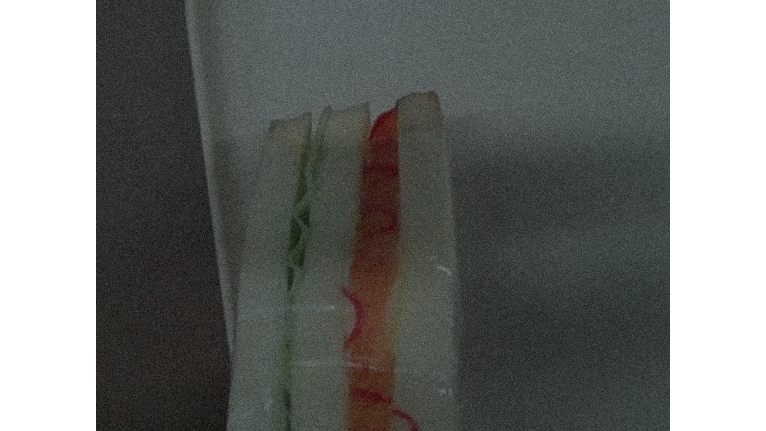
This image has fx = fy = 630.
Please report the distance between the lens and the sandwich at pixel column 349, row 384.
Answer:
About 4.6 in
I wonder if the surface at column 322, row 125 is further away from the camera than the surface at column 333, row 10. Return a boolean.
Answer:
False
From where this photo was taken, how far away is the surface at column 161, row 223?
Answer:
About 8.9 in
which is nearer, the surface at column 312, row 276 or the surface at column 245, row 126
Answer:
The surface at column 312, row 276
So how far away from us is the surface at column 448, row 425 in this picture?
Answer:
About 4.6 in
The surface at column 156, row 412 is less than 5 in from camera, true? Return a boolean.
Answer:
False
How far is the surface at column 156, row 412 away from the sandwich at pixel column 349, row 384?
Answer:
About 6.1 in
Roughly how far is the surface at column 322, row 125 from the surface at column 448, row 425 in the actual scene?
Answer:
About 3.3 in
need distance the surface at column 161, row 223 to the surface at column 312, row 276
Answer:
About 4.6 in
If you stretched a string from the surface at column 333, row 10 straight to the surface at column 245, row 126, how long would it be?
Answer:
About 1.9 in
